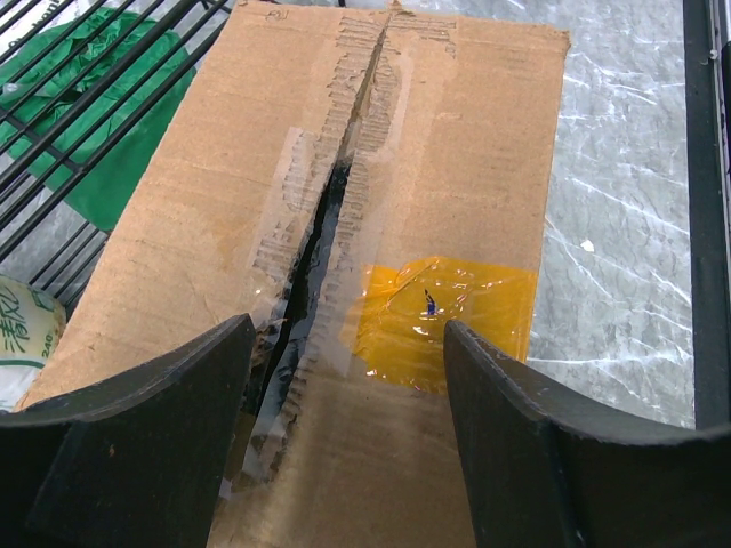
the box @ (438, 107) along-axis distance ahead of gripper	8.0 cm
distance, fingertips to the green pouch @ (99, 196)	22.5 cm
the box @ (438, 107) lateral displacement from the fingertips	Right by 3.4 cm
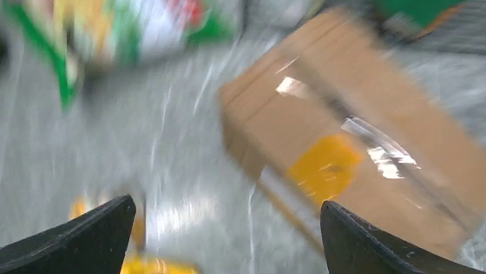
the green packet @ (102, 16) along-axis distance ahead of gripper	32.2 cm
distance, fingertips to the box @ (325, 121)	19.5 cm
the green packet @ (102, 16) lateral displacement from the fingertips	Left by 16.6 cm
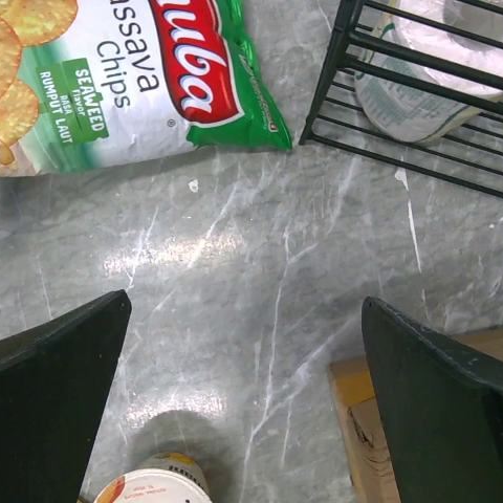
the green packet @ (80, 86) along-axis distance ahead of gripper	15.4 cm
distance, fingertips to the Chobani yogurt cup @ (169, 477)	20.5 cm
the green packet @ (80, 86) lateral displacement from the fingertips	Left by 10.5 cm
